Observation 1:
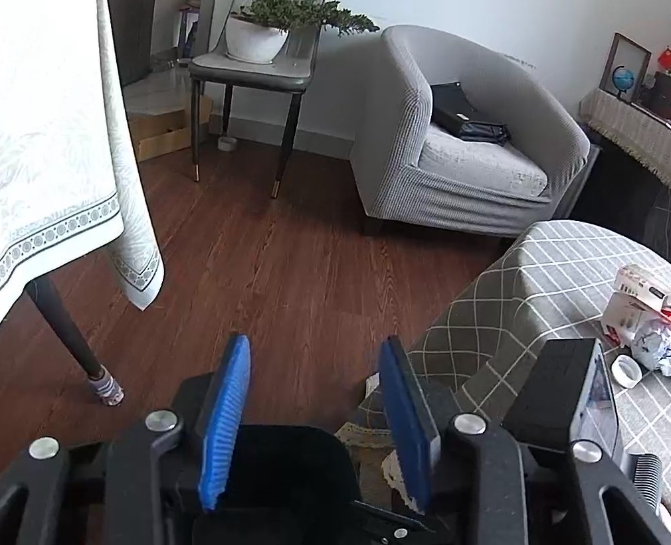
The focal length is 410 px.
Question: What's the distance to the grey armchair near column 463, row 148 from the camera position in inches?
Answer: I'd say 45.4 in.

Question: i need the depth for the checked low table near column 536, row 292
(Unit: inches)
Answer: It's about 13.9 in away.

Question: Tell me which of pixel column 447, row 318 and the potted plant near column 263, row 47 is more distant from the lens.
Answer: Looks like the potted plant near column 263, row 47.

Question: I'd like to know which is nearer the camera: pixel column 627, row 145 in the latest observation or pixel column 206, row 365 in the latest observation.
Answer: The closer one is pixel column 206, row 365 in the latest observation.

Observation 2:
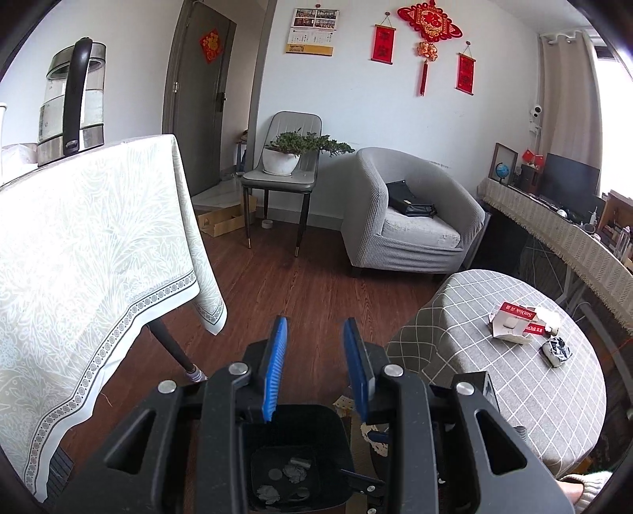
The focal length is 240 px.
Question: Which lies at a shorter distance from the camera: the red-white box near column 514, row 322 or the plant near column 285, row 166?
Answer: The closer one is the red-white box.

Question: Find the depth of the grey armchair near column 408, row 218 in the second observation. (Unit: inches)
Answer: Roughly 46.9 in from the viewpoint.

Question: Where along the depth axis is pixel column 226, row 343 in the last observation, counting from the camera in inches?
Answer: I'd say 32.8 in.

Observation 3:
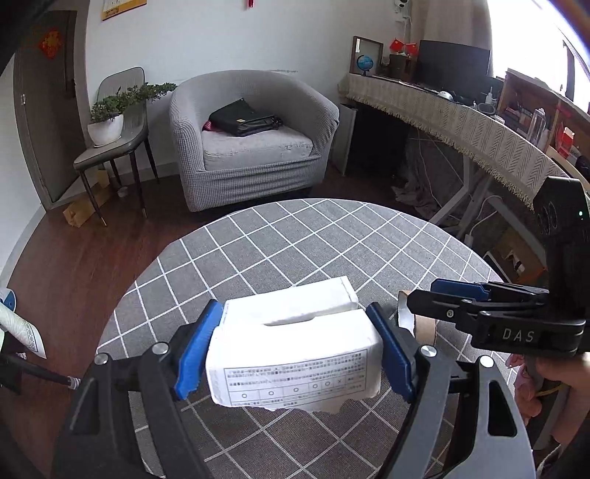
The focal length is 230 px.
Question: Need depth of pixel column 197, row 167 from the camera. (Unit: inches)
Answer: Roughly 30.7 in.

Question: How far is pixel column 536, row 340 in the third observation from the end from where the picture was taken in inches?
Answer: Its depth is about 12.1 in.

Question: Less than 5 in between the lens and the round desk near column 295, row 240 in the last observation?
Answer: no

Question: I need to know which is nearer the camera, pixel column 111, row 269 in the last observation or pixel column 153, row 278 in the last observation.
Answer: Going with pixel column 153, row 278 in the last observation.

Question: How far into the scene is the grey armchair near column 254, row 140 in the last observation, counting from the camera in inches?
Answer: I'd estimate 34.8 in.

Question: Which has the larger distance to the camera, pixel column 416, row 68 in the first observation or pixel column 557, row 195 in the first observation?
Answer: I think pixel column 557, row 195 in the first observation.

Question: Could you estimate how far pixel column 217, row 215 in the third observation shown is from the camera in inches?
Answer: That's 42.3 in.

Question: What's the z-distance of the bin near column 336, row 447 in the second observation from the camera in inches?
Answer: Roughly 15.5 in from the viewpoint.

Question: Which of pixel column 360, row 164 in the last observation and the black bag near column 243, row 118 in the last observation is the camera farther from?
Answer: It's pixel column 360, row 164 in the last observation.

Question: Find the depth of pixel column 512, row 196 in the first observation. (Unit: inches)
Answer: It's 47.3 in away.

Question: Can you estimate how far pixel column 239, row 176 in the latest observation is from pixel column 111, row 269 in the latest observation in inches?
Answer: Somewhere around 28.7 in.

